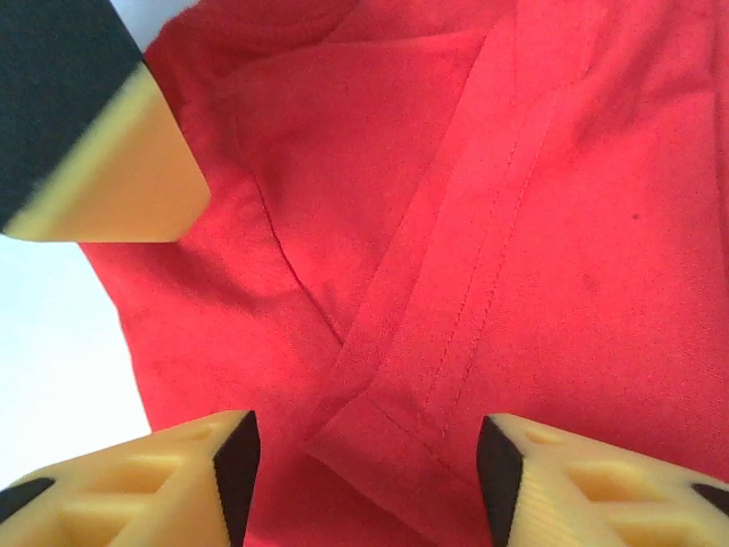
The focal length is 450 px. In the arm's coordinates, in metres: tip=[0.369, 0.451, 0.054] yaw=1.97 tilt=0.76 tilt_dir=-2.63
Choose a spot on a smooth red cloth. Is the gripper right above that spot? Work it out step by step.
Smooth red cloth: pixel (464, 222)
Spot straight below the gripper: (376, 429)
Offset right in the image ≈ 0.025 m
Offset up in the image ≈ 0.056 m
Image right, in the arm's axes = (cos(yaw), sin(yaw)) = (cos(1.97), sin(1.97)) = (-0.389, 0.921)
Image up, in the arm's axes = (-sin(yaw), cos(yaw)) = (-0.921, -0.389)
Move = offset right × image right + offset up × image up = 0.025 × (-0.389, 0.921) + 0.056 × (-0.921, -0.389) = (-0.061, 0.001) m
New position = tip + move = (0.369, 0.451) + (-0.061, 0.001) = (0.308, 0.452) m
Distance to move = √((-0.061)² + 0.001²) = 0.061 m
Lined up (within 0.02 m)? 0.061 ≥ 0.02, so no
